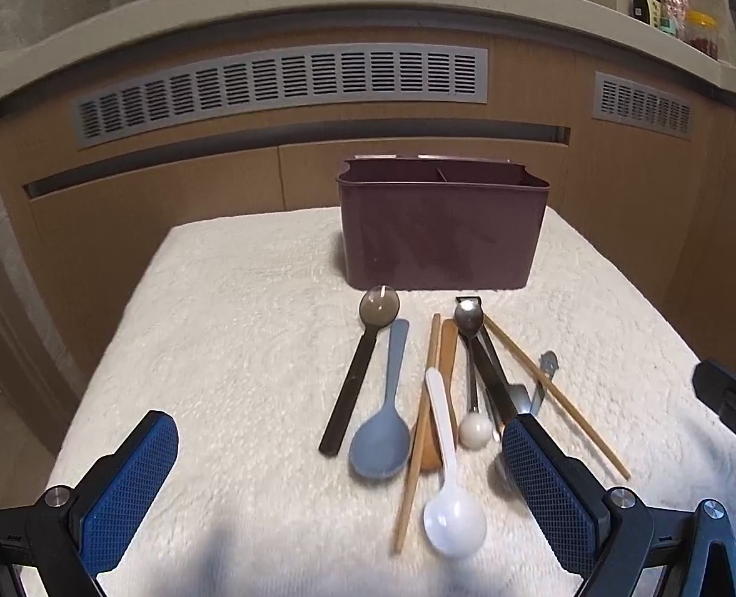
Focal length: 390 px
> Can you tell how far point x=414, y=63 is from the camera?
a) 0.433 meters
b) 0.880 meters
a
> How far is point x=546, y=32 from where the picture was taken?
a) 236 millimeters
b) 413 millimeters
b
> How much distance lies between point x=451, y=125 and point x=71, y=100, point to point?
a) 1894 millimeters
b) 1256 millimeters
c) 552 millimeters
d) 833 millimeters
c
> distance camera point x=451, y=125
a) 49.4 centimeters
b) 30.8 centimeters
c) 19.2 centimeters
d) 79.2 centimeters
a
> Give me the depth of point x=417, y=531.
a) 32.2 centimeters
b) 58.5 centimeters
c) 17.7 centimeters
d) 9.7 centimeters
c
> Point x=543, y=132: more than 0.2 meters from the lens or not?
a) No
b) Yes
b
